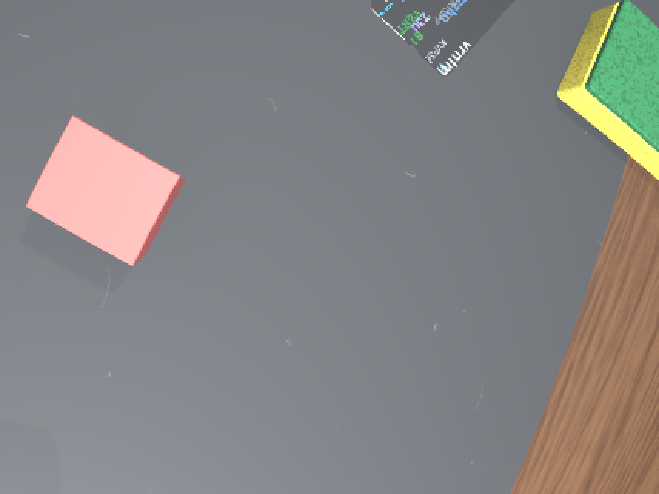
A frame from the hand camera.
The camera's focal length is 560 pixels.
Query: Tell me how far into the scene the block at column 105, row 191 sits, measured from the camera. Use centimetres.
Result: About 19.2cm.
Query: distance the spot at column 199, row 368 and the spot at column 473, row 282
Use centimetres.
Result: Roughly 14.4cm in a straight line.
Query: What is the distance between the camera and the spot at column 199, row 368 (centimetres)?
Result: Close to 25.5cm.
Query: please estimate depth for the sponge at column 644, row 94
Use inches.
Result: Approximately 10.3in.
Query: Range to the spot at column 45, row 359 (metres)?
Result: The camera is 0.239m from the spot at column 45, row 359.
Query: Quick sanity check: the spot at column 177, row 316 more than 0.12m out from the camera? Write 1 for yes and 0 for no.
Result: 1
